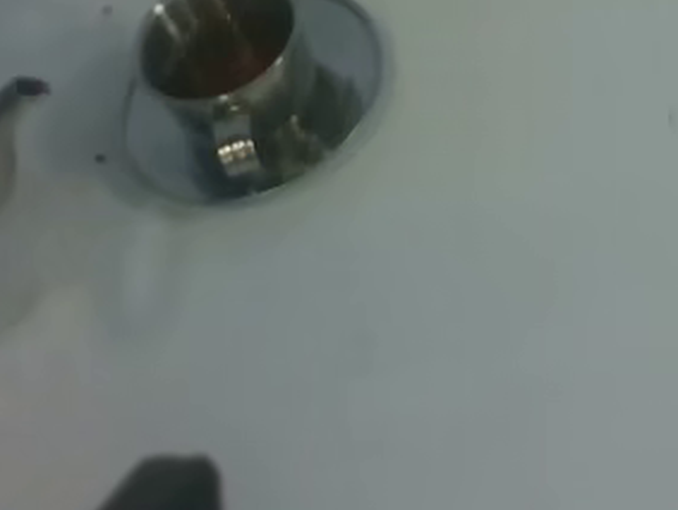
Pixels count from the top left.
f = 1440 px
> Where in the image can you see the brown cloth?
This photo doesn't show any brown cloth.
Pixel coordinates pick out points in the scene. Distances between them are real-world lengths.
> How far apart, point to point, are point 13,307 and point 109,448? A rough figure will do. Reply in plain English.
Taking depth into account, point 13,307 and point 109,448 are 7 centimetres apart.
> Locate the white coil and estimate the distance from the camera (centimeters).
I can't find the white coil in this picture.
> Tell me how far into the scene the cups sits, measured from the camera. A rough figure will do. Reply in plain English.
Seen from the camera, the cups lie at a depth of 47 centimetres.
